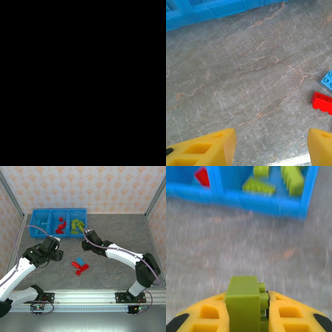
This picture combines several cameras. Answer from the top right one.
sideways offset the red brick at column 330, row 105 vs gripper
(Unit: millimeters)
Around 109 mm to the right.
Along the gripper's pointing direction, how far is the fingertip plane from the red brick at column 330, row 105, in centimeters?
14.2 cm.
